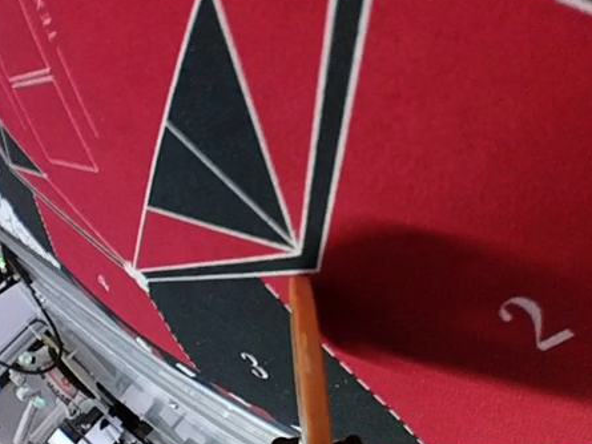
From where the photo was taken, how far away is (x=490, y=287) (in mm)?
71

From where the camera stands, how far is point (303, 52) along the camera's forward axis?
2.54 inches

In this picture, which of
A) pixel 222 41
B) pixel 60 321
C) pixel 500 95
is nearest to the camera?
pixel 500 95

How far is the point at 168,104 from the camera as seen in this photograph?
0.306ft

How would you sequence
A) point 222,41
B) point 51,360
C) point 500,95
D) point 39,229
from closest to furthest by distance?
point 500,95 < point 222,41 < point 39,229 < point 51,360

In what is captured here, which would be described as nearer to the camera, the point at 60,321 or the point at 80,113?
the point at 80,113

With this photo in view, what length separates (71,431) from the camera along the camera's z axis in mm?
3832

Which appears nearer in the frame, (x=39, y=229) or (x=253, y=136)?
(x=253, y=136)

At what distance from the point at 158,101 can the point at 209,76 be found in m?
0.020

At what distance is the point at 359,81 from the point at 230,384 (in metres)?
0.180

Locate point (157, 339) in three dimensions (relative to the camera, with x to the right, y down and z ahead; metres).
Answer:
(-0.076, 0.065, 0.237)

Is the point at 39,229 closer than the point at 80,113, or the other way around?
the point at 80,113

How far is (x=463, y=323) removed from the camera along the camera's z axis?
81mm

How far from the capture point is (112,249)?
0.182m

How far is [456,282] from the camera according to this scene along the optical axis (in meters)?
0.075

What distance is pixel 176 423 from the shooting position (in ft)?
1.595

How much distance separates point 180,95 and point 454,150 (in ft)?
0.185

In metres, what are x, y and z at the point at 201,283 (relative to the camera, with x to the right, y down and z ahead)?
(-0.031, 0.020, 0.145)

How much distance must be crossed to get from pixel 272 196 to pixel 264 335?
64 millimetres

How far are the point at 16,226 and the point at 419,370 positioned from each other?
0.366 m

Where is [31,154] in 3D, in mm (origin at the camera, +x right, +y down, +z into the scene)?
(-120, -30, 180)

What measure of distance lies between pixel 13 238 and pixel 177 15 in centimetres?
44.0

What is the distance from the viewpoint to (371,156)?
0.229ft
